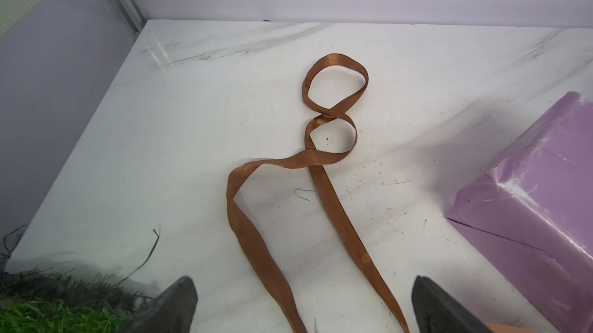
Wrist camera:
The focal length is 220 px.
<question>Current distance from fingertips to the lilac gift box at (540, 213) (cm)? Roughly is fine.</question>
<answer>15 cm</answer>
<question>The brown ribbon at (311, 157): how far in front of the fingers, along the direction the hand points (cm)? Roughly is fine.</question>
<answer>15 cm</answer>
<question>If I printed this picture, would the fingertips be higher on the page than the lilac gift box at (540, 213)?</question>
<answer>no</answer>
